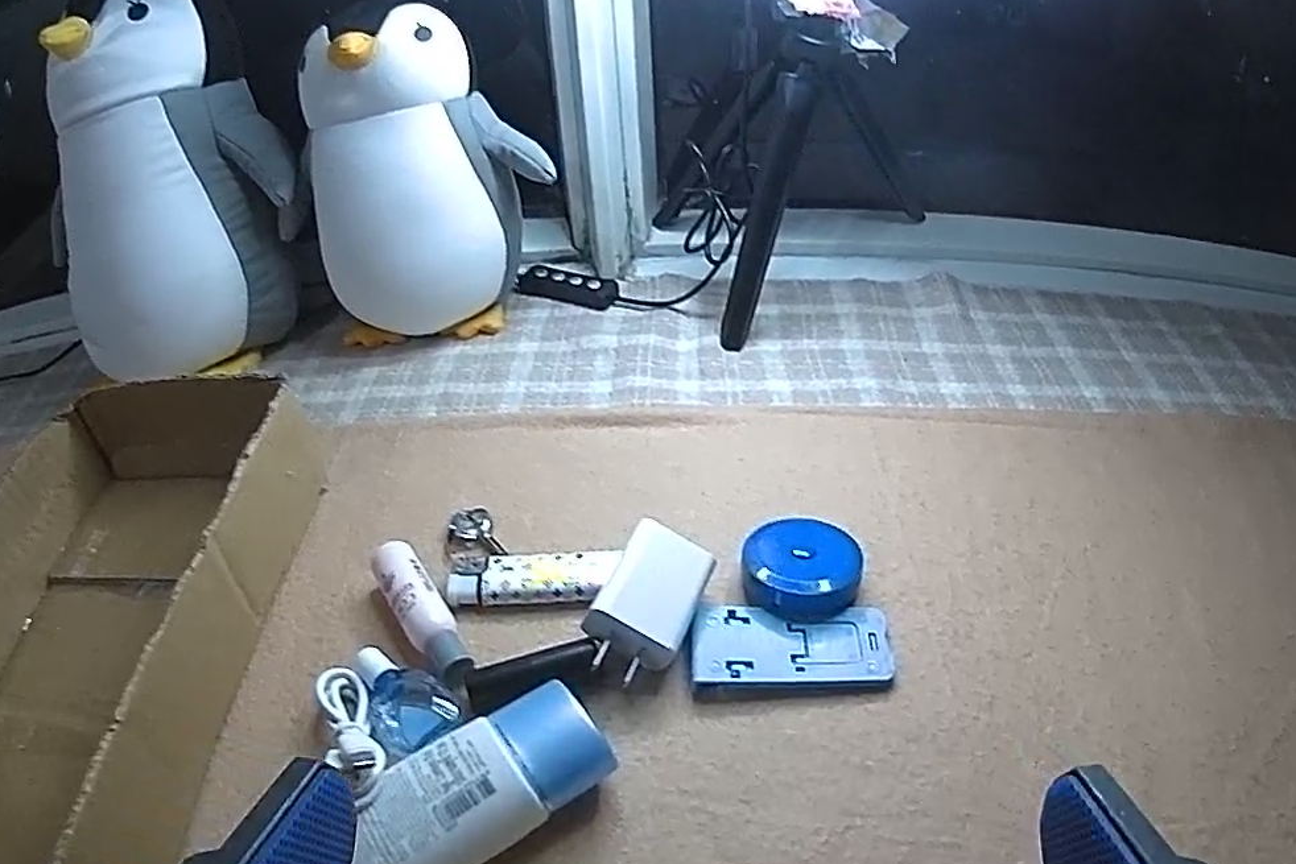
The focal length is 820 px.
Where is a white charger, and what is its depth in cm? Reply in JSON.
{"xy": [642, 614], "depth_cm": 29.7}
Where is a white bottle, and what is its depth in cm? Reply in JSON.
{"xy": [474, 792], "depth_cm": 24.4}
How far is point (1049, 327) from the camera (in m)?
0.481
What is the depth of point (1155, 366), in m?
0.455
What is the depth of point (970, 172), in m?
0.521
